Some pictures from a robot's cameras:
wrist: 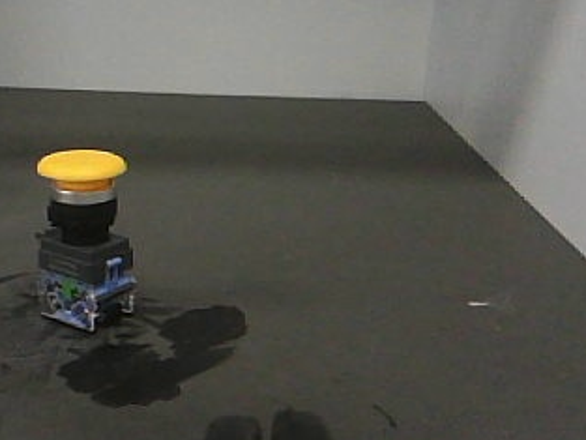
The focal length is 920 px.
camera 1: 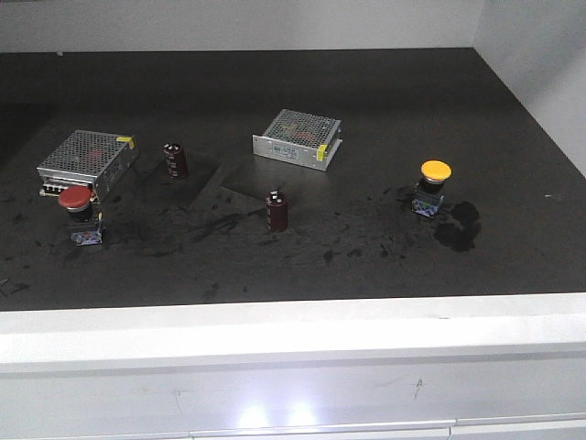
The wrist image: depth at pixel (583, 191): 21.9 inches
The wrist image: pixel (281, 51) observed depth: 38.6 inches
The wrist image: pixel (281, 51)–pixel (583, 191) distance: 19.3 inches
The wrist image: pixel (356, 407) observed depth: 14.3 inches
